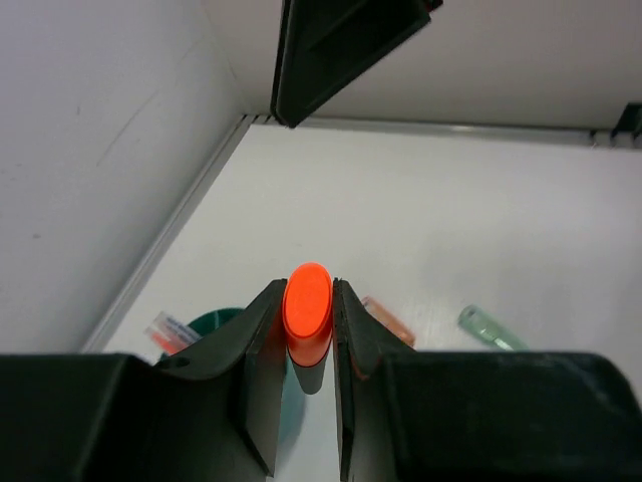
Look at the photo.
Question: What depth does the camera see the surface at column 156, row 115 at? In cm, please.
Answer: 67.5 centimetres.

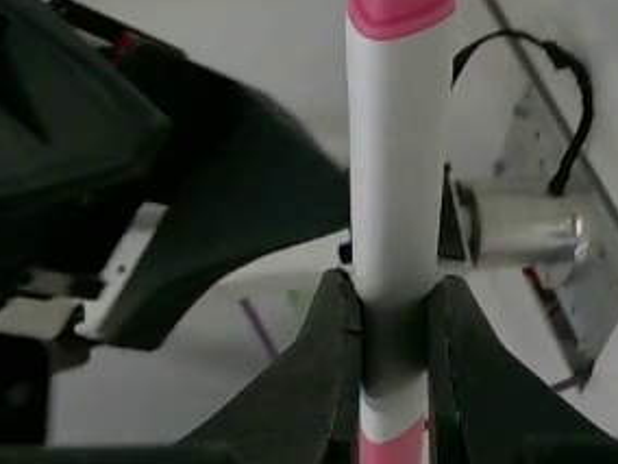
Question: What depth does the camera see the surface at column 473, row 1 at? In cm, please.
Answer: 74.2 centimetres.

